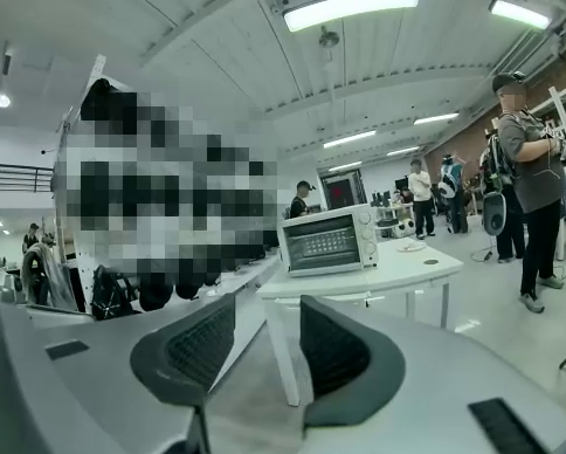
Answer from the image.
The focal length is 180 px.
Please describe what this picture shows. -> The picture shows a wide-angle view of a large indoor workspace with dark gripper fingers in the foreground, a small countertop oven on a white table, several people in the background, and a pixelated area on the left.
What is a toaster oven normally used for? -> A toaster oven is normally used for toasting, baking, or reheating small portions of food.
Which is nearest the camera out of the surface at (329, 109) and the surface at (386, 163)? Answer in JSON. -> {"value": "surface at (329, 109)"}
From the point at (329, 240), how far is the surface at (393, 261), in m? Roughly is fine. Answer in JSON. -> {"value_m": 0.3}
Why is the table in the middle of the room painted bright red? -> The table in the middle of the room is white, not bright red.
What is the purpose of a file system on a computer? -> A file system organizes how data is stored, named, and retrieved on a storage device.
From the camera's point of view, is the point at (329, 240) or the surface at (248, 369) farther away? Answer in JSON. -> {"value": "surface at (248, 369)"}
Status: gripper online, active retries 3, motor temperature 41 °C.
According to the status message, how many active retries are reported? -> The status message reports 3 active retries.
